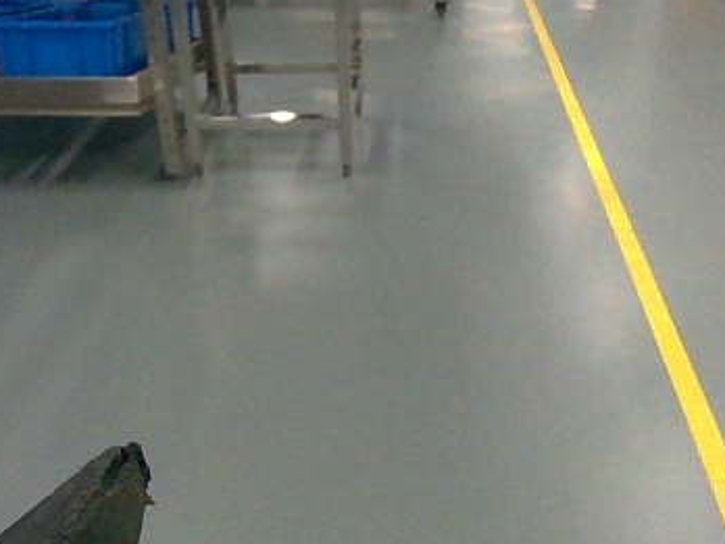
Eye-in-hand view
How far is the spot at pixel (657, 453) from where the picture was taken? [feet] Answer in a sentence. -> From where the picture was taken, the spot at pixel (657, 453) is about 5.0 feet away.
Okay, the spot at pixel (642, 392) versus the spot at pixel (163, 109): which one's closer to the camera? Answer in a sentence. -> In the depth comparison of the spot at pixel (642, 392) and the spot at pixel (163, 109), the closer one is the spot at pixel (642, 392).
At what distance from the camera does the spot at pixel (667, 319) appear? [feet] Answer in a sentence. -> Seen from the camera, the spot at pixel (667, 319) lies at a depth of 6.2 feet.
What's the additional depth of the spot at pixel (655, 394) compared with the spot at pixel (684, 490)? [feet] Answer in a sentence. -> In this image, the spot at pixel (655, 394) is behind the spot at pixel (684, 490) by roughly 0.7 feet.
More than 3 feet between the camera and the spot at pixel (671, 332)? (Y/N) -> Y
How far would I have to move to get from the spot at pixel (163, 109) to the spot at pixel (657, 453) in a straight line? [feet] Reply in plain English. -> Straight-line distance, the spot at pixel (163, 109) to the spot at pixel (657, 453): 5.6 feet.
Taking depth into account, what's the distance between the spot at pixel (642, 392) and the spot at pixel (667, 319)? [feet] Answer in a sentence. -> Measured point to point, the spot at pixel (642, 392) and the spot at pixel (667, 319) are 1.0 feet apart.
